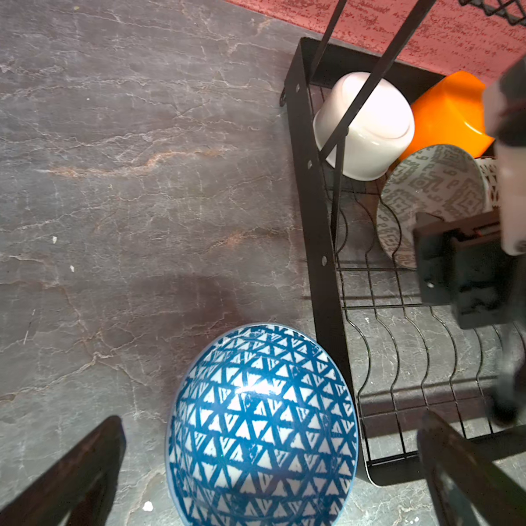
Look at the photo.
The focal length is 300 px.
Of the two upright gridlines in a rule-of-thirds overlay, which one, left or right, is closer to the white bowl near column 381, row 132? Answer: right
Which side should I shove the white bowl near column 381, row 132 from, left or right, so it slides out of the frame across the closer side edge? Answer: left
